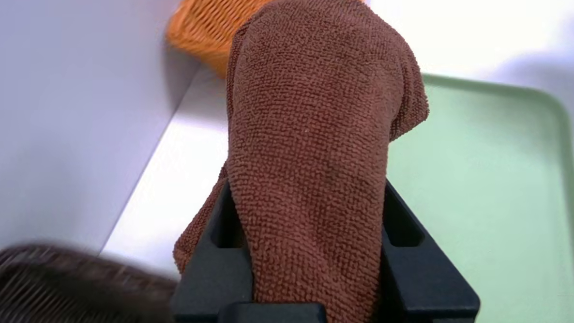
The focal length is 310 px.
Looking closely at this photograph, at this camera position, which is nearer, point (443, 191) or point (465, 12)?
point (443, 191)

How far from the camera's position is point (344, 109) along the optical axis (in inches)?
3.18

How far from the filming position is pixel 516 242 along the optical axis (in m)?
0.285

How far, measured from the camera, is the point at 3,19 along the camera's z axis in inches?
7.36

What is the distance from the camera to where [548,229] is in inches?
11.36

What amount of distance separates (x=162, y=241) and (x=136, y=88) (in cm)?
15.9

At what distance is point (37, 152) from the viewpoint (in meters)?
0.223

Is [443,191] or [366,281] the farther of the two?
[443,191]

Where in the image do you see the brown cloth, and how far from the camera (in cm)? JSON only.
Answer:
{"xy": [316, 130], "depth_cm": 7.9}

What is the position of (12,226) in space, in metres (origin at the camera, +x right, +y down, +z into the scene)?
(-0.196, 0.046, 0.215)

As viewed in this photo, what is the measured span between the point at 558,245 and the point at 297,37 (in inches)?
12.81

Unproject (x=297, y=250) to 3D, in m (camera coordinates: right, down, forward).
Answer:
(0.002, 0.020, 0.070)

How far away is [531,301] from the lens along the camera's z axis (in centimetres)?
26.2

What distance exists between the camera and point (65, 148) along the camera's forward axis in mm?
244

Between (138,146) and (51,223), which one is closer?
(51,223)

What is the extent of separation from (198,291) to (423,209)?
0.933 ft

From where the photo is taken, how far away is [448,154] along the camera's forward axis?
0.332 metres
